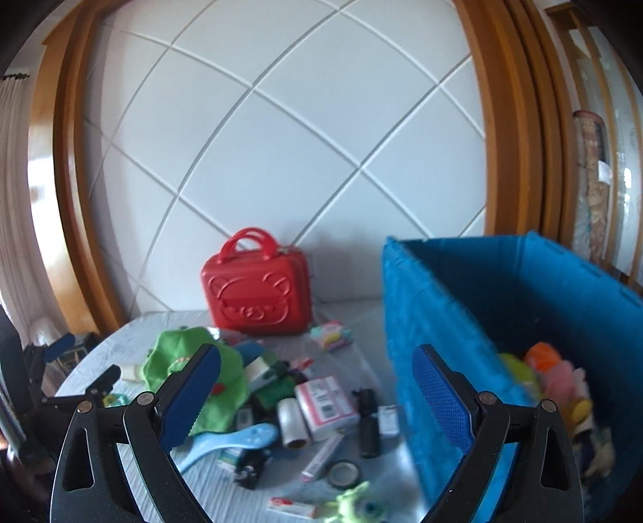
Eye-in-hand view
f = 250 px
Quick one: depth of pixel 487,209?
Answer: Around 25.6 inches.
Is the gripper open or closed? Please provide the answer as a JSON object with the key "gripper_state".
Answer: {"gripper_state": "open"}
how far between the pink-and-white box at 326,406 and the light blue brush at 236,440
Answer: Around 6.6 inches.
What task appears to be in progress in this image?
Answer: The gripper appears to be sorting assorted items between the cluttered table and the blue bin.
Could you check if the black tube at 367,419 is closer to the camera than 9.1 inches? Reply YES or NO.
Answer: NO.
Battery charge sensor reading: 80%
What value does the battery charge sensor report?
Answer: The battery charge sensor reports a value of 80%.
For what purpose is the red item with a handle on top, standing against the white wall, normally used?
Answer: Carrying small items
